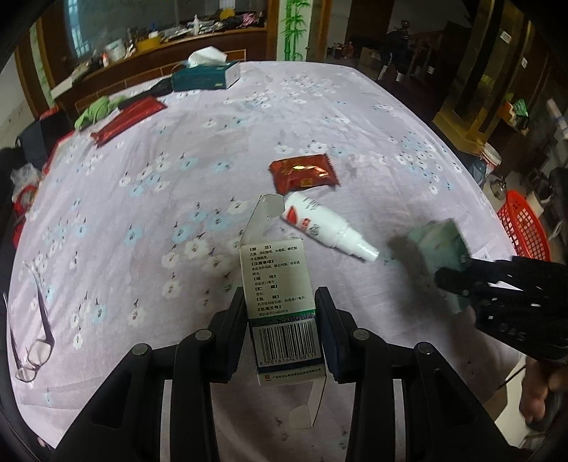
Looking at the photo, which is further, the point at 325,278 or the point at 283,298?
the point at 325,278

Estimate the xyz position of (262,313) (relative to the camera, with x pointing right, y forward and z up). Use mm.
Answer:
(-10, 103, -38)

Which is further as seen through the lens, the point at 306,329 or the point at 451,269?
the point at 451,269

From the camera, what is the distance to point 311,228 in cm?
19.8

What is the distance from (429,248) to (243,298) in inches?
6.07

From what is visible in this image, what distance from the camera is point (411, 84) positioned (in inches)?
82.94

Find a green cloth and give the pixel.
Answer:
(94,110)

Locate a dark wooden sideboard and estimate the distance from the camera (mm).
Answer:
(141,76), 648 mm

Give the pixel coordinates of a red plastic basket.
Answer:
(524, 227)

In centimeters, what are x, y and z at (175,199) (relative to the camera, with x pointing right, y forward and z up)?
(-12.5, 23.1, 4.3)

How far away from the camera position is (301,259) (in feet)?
0.373

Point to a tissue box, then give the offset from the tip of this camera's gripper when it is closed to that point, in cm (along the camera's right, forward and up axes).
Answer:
[206,76], offset (-16.8, 23.3, 38.5)

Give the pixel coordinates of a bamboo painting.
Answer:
(294, 28)

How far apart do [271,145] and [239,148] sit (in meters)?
0.044

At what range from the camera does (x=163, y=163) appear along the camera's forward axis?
0.261m

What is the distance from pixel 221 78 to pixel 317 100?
0.214 m

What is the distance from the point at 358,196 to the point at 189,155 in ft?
0.760

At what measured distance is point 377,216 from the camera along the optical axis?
0.761 ft

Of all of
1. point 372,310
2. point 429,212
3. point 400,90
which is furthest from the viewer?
point 400,90

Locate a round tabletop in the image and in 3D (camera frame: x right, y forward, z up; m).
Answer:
(319, 117), at (0.064, 0.338, 0.206)

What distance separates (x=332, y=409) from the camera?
0.421 feet

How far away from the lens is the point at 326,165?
0.768 ft

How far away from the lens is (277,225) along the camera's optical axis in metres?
0.219
